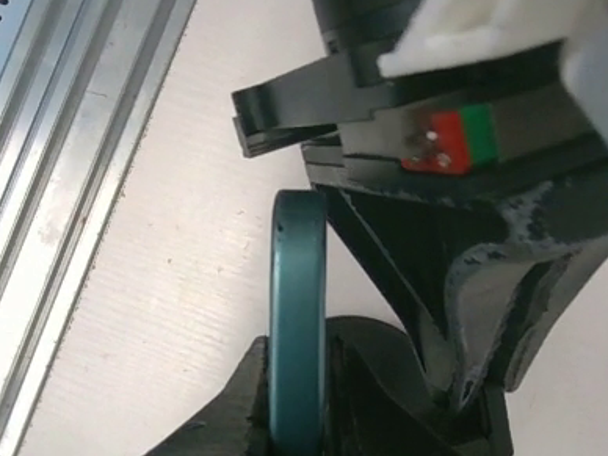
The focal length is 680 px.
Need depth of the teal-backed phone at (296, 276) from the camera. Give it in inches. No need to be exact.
4 in.
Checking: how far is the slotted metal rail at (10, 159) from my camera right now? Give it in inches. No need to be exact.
16 in.
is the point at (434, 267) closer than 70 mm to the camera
No.
